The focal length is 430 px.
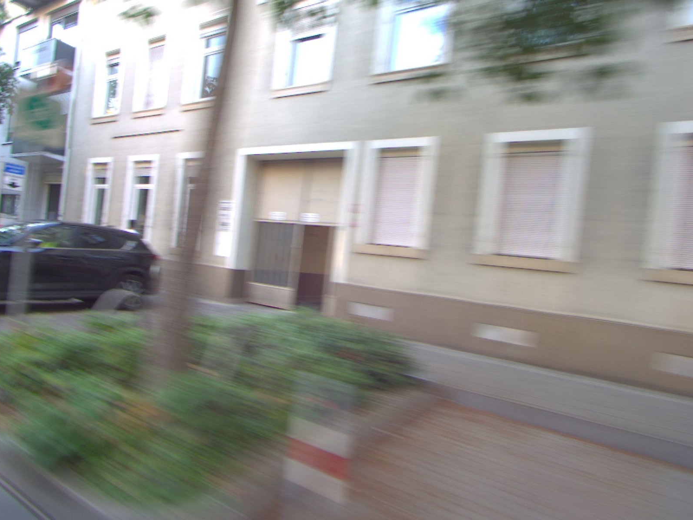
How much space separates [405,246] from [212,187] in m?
5.97

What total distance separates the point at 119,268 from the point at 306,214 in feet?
14.1

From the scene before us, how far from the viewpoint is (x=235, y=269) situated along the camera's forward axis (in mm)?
10904

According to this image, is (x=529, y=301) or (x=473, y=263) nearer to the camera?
(x=529, y=301)

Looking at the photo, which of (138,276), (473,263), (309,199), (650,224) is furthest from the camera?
(309,199)

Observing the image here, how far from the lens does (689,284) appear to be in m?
6.21

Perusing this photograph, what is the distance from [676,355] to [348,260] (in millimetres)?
5645

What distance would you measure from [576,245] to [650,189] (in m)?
1.26

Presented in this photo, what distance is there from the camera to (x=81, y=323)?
7.10 m

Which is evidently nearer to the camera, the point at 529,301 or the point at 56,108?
the point at 56,108

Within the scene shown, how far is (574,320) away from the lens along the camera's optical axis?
688 centimetres

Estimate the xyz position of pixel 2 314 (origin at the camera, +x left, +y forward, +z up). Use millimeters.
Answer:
(5938, 7206, -912)

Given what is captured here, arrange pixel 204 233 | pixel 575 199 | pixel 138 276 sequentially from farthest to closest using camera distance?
pixel 138 276
pixel 575 199
pixel 204 233

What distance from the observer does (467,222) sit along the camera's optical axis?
787 centimetres

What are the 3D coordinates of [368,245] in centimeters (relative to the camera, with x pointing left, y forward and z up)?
(-45, 883, 28)

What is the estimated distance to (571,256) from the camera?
23.0 feet

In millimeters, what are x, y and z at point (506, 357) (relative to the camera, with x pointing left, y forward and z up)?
(-2725, 7303, -1596)

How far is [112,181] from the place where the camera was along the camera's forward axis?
45.2 feet

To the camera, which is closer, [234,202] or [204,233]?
[204,233]

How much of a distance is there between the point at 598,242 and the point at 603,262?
1.00 feet

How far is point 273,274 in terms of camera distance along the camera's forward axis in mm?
11008

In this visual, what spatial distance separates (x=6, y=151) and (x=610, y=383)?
2228 centimetres

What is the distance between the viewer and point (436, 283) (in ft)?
26.6
